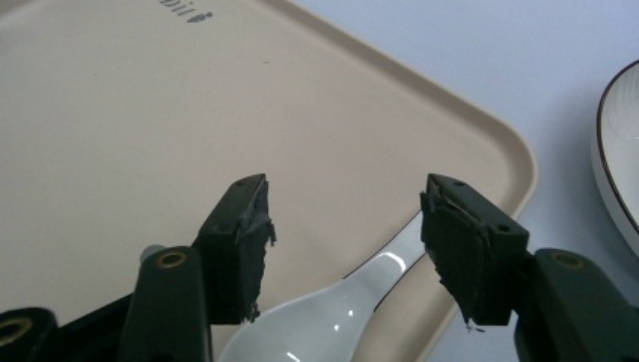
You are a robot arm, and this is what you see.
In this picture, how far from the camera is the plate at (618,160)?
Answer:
17.6 cm from the camera.
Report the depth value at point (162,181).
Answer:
Looks like 18.5 cm.
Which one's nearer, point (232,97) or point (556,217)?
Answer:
The closer one is point (556,217).
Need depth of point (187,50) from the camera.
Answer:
Roughly 23.4 cm from the viewpoint.
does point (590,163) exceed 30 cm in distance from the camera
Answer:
No
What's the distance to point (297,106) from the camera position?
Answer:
The camera is 20.7 cm from point (297,106).
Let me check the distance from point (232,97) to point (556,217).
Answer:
I'd say 20.0 cm.
